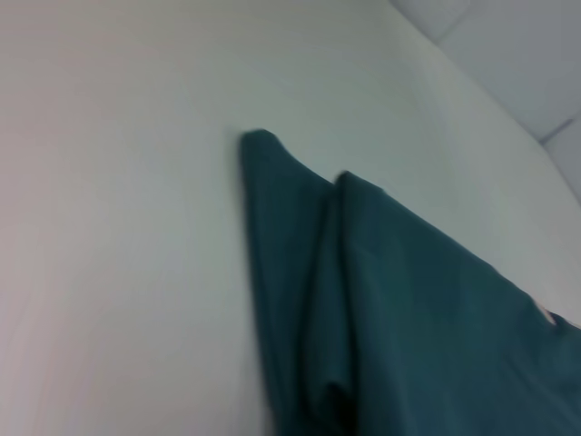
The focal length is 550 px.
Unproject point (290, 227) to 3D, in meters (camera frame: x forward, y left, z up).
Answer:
(0.298, -0.003, -0.003)

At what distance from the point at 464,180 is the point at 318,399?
17.96 inches

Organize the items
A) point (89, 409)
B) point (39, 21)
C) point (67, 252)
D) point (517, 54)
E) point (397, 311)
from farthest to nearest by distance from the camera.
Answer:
point (517, 54) > point (397, 311) > point (39, 21) > point (67, 252) > point (89, 409)

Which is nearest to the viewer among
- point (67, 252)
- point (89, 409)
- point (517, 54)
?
point (89, 409)

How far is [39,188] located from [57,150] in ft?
0.079

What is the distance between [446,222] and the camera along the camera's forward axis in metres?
0.491

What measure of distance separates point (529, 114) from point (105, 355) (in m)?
1.212

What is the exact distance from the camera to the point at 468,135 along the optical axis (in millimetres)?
783

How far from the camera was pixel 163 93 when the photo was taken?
29.9cm

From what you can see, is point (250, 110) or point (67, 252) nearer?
point (67, 252)

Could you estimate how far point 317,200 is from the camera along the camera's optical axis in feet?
1.103

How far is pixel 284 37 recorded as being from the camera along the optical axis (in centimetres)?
49.1

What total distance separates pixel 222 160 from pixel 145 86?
0.055 meters

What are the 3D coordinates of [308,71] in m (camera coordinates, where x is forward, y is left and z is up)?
(0.481, -0.020, 0.131)

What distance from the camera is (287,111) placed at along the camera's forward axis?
0.398m

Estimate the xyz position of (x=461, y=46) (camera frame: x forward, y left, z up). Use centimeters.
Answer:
(106.5, -33.7, 33.4)

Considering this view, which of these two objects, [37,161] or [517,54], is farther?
[517,54]

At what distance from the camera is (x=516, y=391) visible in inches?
14.20

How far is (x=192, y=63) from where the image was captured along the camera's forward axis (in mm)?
342

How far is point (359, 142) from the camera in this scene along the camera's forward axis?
464 millimetres

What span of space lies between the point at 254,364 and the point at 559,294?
49.2 cm
